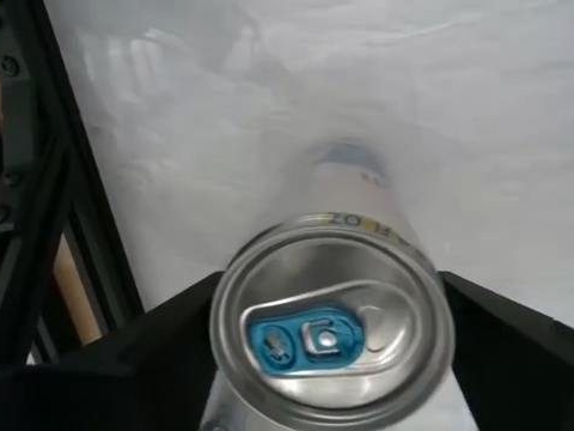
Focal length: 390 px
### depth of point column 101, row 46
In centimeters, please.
Roughly 20.4 centimeters.

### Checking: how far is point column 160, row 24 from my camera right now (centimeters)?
I'd estimate 19.7 centimeters.

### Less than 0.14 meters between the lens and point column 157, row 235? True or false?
false

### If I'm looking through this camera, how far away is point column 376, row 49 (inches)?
7.3 inches, roughly.

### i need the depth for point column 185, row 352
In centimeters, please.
The depth is 7.3 centimeters.

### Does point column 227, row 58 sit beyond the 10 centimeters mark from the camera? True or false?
true

